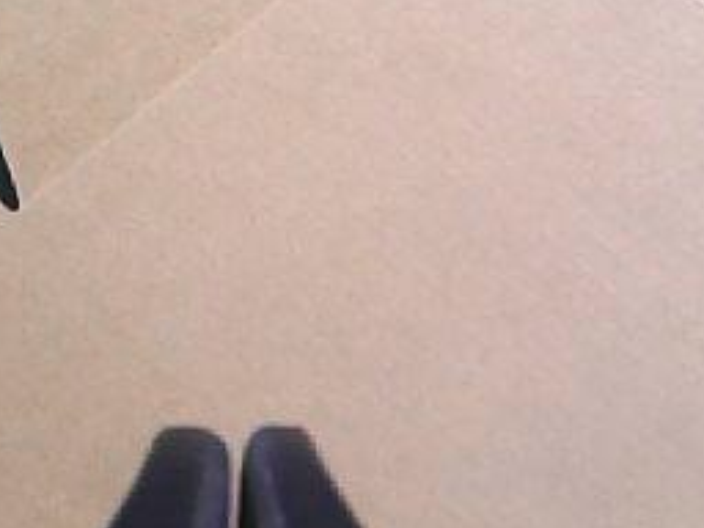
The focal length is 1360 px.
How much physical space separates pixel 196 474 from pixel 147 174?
285mm

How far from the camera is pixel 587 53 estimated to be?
15.27 inches

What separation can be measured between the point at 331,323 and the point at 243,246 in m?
0.034

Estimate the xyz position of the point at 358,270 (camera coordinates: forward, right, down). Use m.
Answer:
(0.365, 0.002, 0.002)

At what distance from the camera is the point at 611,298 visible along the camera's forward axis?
353 mm

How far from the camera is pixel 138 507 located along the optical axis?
0.102 metres

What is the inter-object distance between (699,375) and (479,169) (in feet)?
0.256

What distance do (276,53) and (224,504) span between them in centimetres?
30.6

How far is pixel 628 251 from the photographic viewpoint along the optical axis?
359 millimetres

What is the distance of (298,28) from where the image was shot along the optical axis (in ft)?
1.319

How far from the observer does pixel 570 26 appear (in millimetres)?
393

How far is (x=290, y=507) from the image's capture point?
0.103m

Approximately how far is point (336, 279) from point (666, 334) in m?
0.084

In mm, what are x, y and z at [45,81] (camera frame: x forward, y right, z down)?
(408, -94, -56)

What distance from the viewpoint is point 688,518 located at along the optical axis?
32.8 cm

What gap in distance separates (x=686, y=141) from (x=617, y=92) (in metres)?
0.023

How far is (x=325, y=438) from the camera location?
346mm

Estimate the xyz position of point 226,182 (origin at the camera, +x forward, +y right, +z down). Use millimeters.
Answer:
(381, -35, -23)
